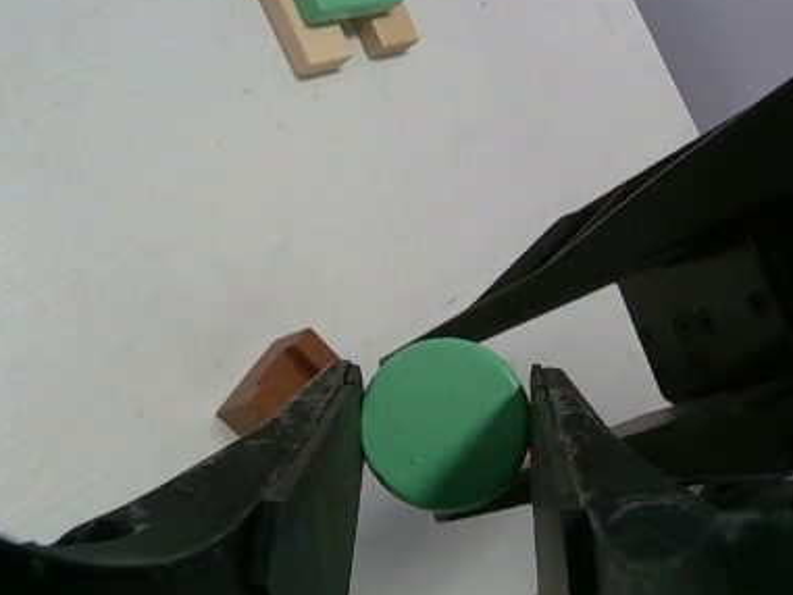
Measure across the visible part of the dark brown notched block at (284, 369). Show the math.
True size ≈ 5.2 cm
Edge pixels: (225, 421), (321, 338)
Apparent size = √((321 - 225)² + (421 - 338)²) = 127 px
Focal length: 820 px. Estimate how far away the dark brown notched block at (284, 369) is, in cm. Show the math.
Depth = focal length × true size / apparent size = 820 × 5.2 / 127 = 33.6 cm
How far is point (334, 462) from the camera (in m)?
0.102
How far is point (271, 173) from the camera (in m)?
0.385
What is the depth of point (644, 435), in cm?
17.8
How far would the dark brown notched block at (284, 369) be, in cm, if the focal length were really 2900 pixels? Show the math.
Depth = focal length × true size / apparent size = 2900 × 5.2 / 127 = 118.7 cm
